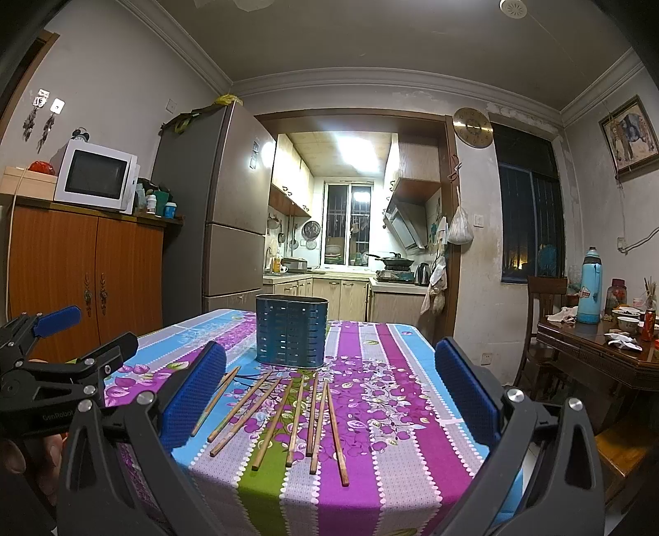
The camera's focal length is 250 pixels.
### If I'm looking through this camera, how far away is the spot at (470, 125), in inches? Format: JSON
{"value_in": 58.3}

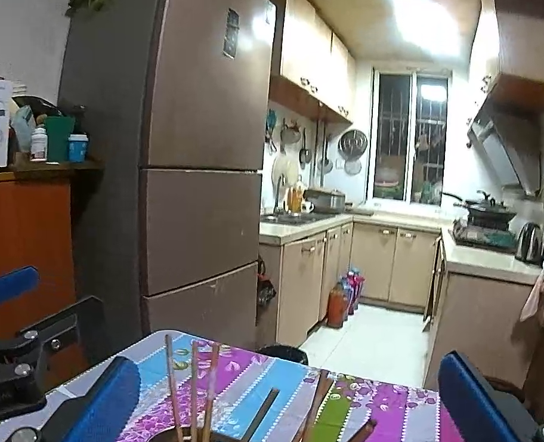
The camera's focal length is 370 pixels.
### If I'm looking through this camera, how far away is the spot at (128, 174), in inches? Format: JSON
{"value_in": 37.4}

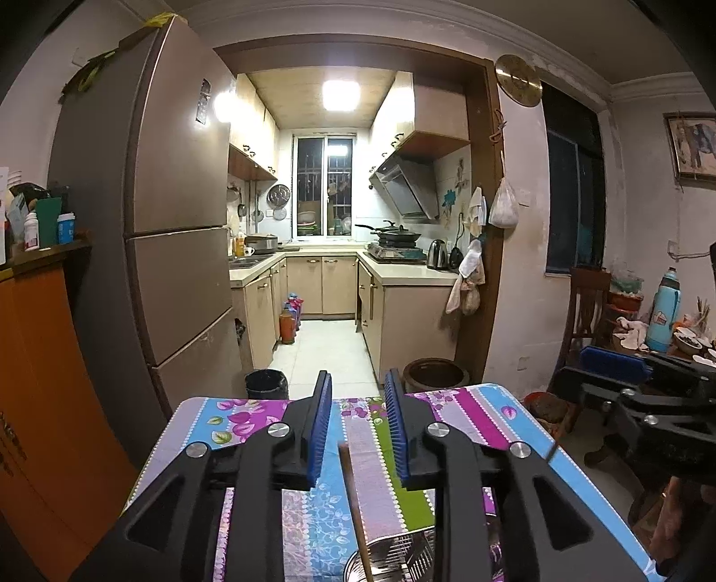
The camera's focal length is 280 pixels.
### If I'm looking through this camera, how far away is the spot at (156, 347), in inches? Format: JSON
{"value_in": 23.2}

